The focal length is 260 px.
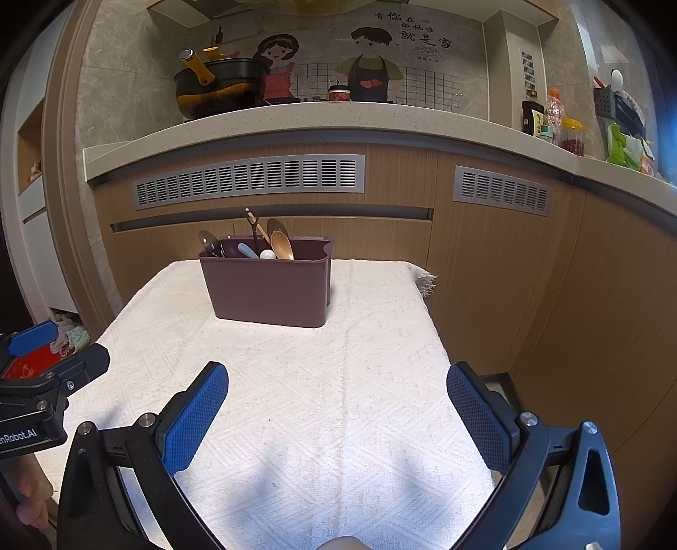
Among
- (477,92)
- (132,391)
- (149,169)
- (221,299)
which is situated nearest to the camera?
(132,391)

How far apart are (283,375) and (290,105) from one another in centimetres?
46.1

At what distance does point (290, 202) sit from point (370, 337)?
1.092ft

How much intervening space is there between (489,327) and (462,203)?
0.378 m

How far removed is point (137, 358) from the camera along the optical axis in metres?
0.284

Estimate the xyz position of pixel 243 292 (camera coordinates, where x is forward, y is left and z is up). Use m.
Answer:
(0.347, 0.131, -0.008)

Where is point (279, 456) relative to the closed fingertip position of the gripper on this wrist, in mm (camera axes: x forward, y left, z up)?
(68, 54, -118)

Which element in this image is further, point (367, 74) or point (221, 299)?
point (367, 74)

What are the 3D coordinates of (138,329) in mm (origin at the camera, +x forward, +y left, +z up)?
(336, 330, -70)

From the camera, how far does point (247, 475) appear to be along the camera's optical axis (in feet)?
0.579

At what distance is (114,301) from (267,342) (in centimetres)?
71.2

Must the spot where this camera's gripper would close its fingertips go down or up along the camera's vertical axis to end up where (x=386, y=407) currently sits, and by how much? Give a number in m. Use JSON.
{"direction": "down", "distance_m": 0.089}

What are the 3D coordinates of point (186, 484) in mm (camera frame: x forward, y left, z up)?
(155, 136, -178)

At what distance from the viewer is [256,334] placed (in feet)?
1.156

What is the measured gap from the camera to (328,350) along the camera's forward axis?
0.326m

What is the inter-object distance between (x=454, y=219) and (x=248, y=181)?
1.486 ft

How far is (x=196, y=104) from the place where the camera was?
53.8 centimetres

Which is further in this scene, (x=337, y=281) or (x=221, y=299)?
(x=337, y=281)

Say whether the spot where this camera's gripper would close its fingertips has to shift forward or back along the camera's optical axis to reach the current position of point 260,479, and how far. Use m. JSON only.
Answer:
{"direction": "forward", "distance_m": 0.046}

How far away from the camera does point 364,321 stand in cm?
37.8

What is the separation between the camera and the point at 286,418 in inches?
9.30

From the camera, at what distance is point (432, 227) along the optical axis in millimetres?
532

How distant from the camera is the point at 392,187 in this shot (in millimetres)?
496

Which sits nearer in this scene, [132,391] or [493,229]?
[132,391]

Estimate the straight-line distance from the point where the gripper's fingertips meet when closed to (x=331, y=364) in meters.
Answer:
0.185

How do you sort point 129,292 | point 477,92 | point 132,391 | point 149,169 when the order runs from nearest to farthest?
point 132,391, point 149,169, point 129,292, point 477,92

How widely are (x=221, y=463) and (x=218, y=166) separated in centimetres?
54.0
